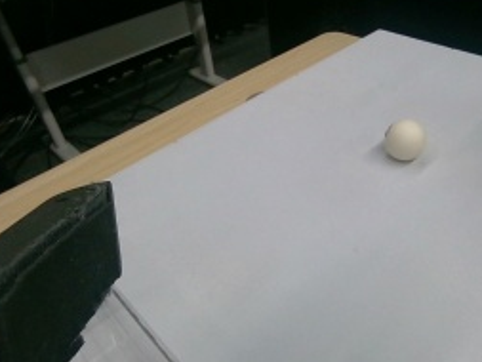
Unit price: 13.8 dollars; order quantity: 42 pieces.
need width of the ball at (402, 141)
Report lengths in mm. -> approximately 39 mm
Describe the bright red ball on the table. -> The ball on the table isn't red; it's an off-white, smooth-looking ball.
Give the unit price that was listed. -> 13.8 dollars
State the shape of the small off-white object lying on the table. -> Round, like a sphere.
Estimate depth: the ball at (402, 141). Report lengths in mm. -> approximately 393 mm
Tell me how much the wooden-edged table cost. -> I can't tell what the table cost from a photo.
